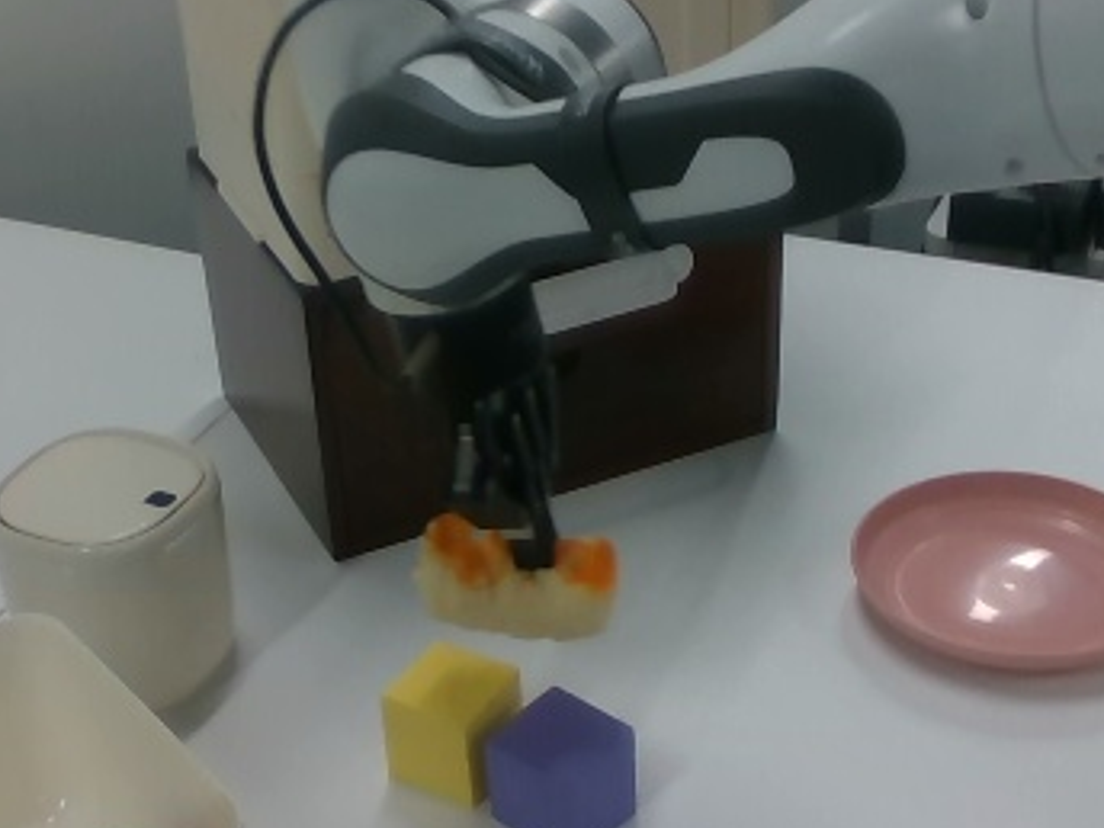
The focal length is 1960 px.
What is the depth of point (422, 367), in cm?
98.9
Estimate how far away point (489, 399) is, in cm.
99.7
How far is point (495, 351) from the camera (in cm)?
97.5
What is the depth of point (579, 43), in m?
0.842
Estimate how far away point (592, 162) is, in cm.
75.0
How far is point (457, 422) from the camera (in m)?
0.996
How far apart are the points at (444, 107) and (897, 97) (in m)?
0.186
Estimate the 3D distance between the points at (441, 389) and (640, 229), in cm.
24.9
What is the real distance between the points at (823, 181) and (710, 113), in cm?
4.8
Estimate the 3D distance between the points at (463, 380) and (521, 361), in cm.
3.1
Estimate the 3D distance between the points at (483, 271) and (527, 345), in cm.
18.2
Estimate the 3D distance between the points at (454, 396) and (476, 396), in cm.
1.2
